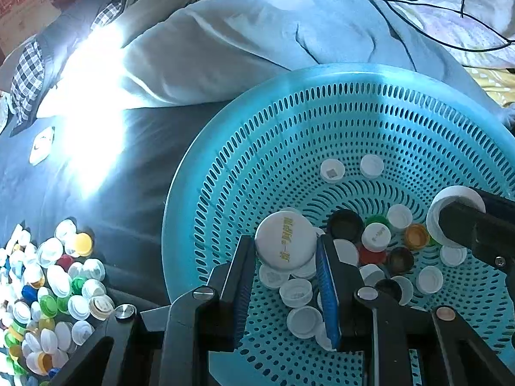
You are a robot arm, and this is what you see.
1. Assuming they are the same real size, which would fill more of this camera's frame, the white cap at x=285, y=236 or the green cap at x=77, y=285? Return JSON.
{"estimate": "the white cap"}
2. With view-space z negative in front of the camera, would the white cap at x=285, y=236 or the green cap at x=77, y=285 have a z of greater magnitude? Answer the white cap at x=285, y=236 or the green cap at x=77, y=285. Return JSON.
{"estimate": "the green cap"}
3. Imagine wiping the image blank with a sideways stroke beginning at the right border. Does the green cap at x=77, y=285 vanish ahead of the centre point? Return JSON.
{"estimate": "no"}
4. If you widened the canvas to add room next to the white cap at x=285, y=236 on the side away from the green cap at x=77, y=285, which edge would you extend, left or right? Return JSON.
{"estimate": "right"}
